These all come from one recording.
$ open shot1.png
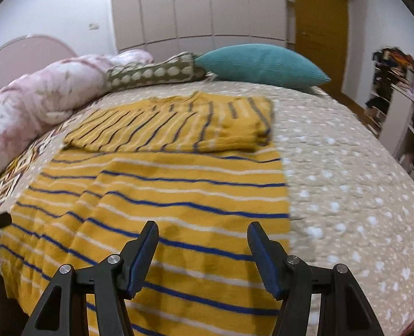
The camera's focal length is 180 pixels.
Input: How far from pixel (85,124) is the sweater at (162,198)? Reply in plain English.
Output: The sweater at (162,198) and pixel (85,124) sit about 306mm from each other.
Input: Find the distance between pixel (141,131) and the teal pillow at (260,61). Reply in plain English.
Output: The actual distance between pixel (141,131) and the teal pillow at (260,61) is close to 421mm.
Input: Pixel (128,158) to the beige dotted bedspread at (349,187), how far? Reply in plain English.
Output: distance from pixel (128,158) to the beige dotted bedspread at (349,187) is roughly 303mm
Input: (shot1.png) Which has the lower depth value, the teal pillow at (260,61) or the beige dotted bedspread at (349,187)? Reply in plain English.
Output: Between the teal pillow at (260,61) and the beige dotted bedspread at (349,187), the one that comes first in depth is the beige dotted bedspread.
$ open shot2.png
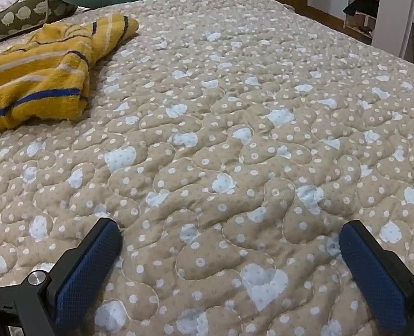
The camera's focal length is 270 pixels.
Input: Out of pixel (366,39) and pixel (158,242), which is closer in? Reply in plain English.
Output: Comparing how far pixel (366,39) and pixel (158,242) are from the camera, the nearer is pixel (158,242).
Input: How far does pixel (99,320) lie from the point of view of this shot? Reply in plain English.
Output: Pixel (99,320) is at a depth of 81mm.
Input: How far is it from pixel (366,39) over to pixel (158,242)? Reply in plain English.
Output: Measured point to point, pixel (366,39) and pixel (158,242) are 2323mm apart.
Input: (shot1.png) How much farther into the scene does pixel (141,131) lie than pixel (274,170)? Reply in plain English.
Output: Measured from the camera, pixel (141,131) sits behind pixel (274,170) by 83mm.
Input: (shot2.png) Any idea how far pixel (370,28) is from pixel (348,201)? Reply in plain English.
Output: The direct distance between pixel (370,28) and pixel (348,201) works out to 2335mm.
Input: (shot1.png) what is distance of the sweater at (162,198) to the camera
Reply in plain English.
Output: The sweater at (162,198) is at a depth of 179mm.
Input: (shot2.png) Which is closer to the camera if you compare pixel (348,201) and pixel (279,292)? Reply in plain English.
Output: Between pixel (348,201) and pixel (279,292), the lens is nearest to pixel (279,292).
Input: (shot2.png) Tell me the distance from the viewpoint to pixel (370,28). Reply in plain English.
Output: The camera is separated from pixel (370,28) by 1677mm.
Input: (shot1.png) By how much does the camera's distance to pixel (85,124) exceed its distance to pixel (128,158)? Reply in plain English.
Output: Along the optical axis, pixel (85,124) is offset behind pixel (128,158) by 108mm.
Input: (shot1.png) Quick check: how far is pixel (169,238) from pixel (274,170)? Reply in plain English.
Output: distance from pixel (169,238) to pixel (274,170) is roughly 139mm
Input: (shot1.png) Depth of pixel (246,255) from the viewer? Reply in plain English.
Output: The camera sees pixel (246,255) at a depth of 128mm.
